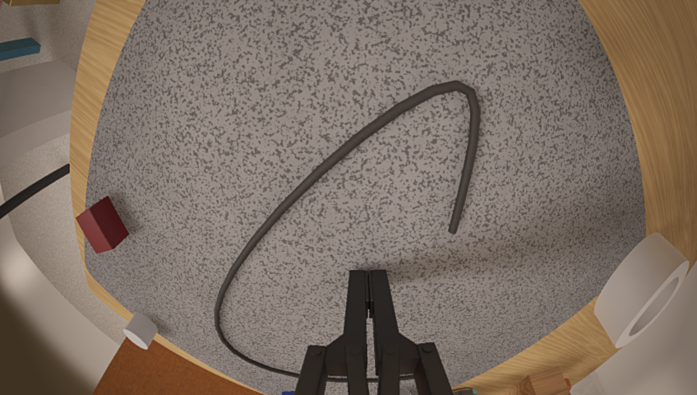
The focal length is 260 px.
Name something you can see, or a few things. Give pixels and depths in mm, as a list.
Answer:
- cylinder (140, 330): 178 mm
- block (102, 225): 119 mm

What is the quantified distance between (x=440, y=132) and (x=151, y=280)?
227 millimetres

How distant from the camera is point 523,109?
0.097 meters

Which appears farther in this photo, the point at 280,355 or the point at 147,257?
the point at 280,355

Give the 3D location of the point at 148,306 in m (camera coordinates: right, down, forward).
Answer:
(-0.189, 0.103, 0.182)

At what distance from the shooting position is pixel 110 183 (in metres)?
0.124

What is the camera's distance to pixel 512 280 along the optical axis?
0.142 m

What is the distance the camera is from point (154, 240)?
14.2 cm

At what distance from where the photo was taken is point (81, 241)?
0.512 ft

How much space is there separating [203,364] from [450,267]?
0.928 feet

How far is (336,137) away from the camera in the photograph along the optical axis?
108 mm

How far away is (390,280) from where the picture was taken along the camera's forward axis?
14.3cm

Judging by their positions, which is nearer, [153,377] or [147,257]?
[147,257]

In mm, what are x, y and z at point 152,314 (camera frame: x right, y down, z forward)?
(-192, 115, 188)

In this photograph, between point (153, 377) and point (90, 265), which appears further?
point (153, 377)

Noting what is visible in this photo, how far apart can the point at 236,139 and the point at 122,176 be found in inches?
3.64

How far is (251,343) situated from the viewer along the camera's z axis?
0.611 ft

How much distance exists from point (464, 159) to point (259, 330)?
7.15 inches
